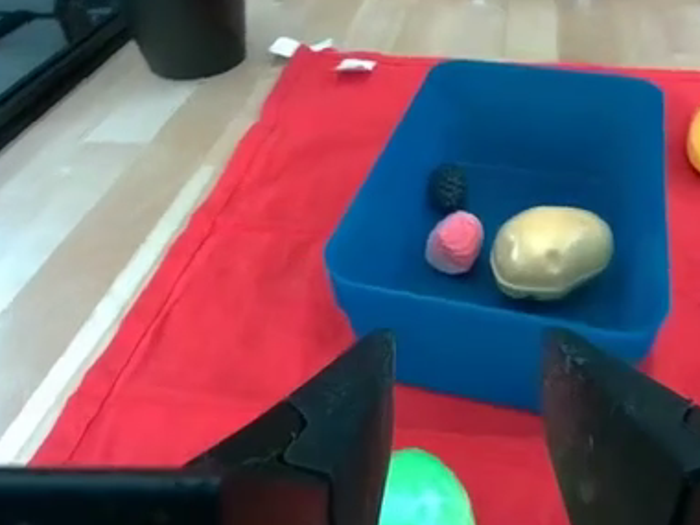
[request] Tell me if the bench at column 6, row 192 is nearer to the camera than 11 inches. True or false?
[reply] False.
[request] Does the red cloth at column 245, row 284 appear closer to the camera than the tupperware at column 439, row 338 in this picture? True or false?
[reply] False.
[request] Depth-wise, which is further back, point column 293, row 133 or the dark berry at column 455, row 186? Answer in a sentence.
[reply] Point column 293, row 133 is deeper.
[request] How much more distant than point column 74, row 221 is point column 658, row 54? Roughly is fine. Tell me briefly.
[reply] Around 4 inches, I think.
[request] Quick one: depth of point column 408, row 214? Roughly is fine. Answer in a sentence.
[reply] That's 12 inches.
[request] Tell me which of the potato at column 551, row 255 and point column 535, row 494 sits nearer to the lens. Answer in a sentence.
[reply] It looks like point column 535, row 494 is nearer.
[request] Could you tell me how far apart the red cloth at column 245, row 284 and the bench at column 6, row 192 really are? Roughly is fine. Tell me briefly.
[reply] Estimated: 7 inches.
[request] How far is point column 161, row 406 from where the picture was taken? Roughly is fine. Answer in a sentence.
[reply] The depth is 10 inches.
